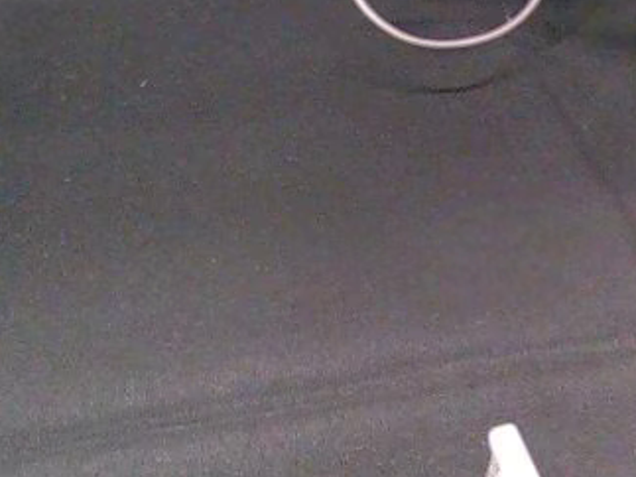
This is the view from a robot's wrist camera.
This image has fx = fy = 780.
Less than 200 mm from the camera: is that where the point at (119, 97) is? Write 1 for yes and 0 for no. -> 0
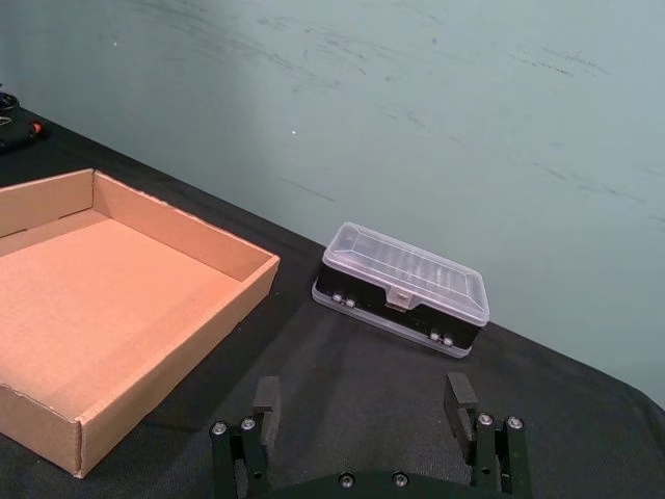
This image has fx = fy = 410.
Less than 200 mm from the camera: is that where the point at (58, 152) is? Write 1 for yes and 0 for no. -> 0
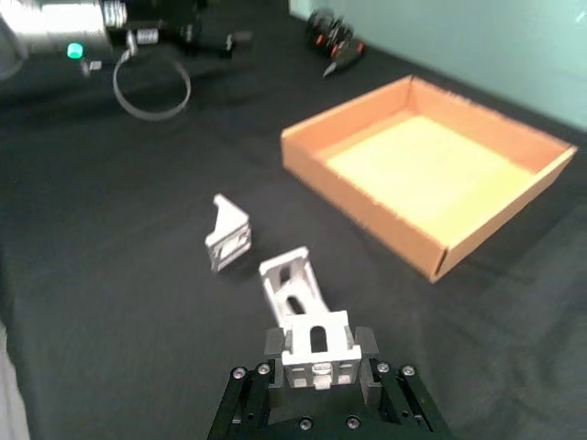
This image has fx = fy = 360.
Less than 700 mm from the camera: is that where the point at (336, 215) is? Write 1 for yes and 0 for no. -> 1
